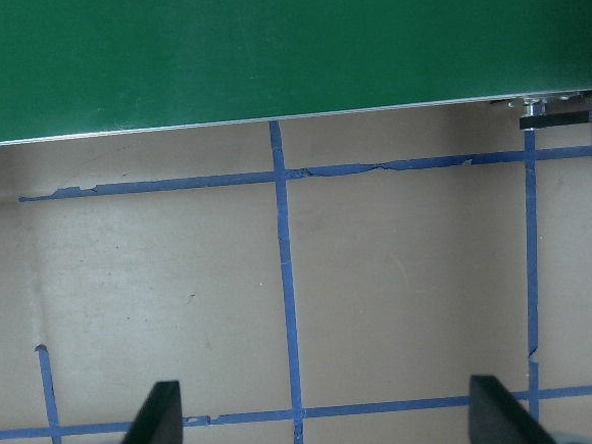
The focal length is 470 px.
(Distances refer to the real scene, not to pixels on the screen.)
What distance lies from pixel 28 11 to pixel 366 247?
34.4 cm

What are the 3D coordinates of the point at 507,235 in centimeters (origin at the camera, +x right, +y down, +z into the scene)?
(20.3, 1.3, 45.8)

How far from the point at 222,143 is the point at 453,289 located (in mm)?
263

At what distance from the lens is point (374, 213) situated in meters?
0.45

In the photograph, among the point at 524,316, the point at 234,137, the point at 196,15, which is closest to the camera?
the point at 196,15

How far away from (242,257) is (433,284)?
18.6 cm

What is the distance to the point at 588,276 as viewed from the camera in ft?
1.53

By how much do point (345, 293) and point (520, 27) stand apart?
27.0 cm

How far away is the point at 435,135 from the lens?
1.458 ft

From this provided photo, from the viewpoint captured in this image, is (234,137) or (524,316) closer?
(234,137)

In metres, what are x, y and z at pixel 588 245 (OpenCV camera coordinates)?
(0.281, 0.023, 0.461)

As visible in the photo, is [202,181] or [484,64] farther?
[202,181]

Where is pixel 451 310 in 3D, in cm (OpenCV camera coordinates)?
(15.2, 8.7, 46.7)

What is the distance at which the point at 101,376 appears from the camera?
1.534 ft

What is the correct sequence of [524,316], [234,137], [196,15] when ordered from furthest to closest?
[524,316] → [234,137] → [196,15]

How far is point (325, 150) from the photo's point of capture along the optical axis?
1.457 feet

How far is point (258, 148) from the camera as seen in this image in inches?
17.42

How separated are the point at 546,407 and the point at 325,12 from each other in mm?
433

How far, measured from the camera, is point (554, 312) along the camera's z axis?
0.47m

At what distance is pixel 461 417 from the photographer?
48.1 centimetres

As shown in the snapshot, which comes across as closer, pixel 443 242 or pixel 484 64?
pixel 484 64

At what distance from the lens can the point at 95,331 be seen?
1.515 feet
